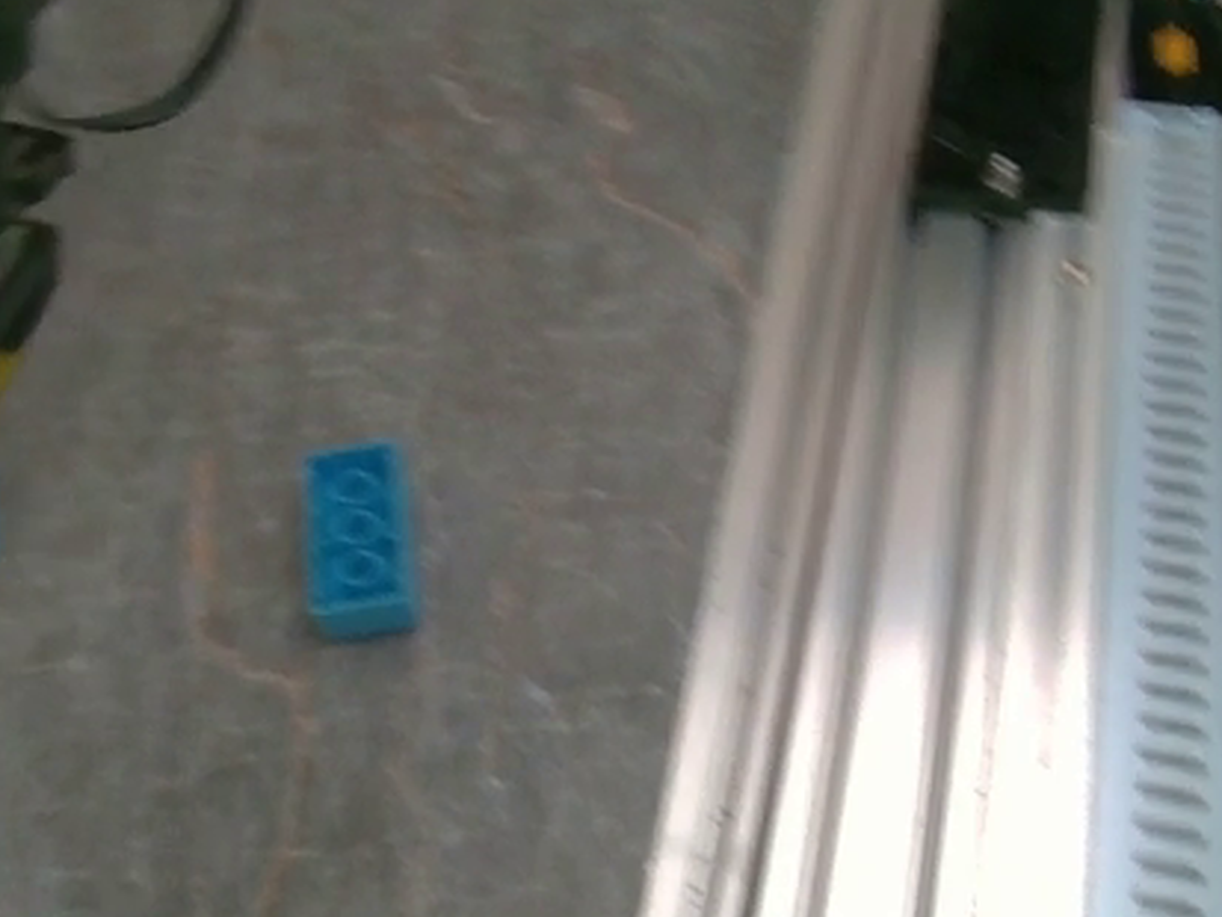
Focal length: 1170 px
Quick check: width of the light blue lego at (359,536)? A rough figure will do. Answer: 4 cm
Depth to the light blue lego at (359,536), please. A rough figure will do. Answer: 39 cm
How big is the light blue lego at (359,536) along its longest side? A rough figure will do. Answer: 7 cm
